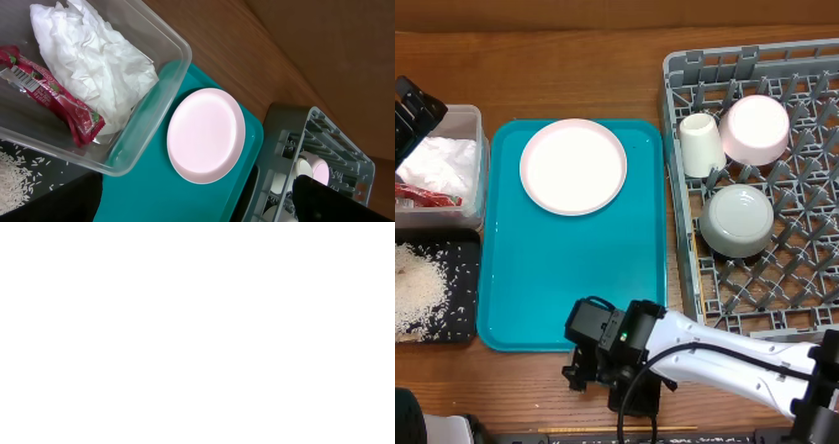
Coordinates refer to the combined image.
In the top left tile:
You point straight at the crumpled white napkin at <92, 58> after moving 0.14m left and 0.02m up.
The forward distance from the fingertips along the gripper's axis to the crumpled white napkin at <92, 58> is 0.20m.
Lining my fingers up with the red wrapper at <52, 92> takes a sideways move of 0.17m left.
